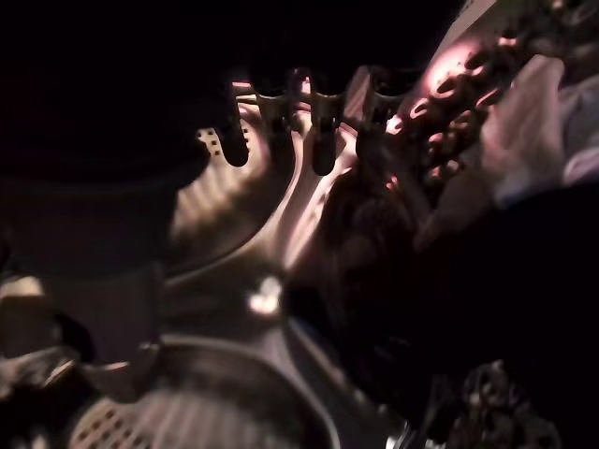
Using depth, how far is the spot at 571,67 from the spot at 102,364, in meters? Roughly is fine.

~0.23 meters

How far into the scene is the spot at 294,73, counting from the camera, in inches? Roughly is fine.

~4 inches

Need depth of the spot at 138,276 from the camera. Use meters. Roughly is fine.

~0.07 meters

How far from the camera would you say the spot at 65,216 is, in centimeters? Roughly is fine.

~5 centimeters

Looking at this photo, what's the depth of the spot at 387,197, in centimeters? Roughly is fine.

~17 centimeters

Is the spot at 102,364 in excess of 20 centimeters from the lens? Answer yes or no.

No

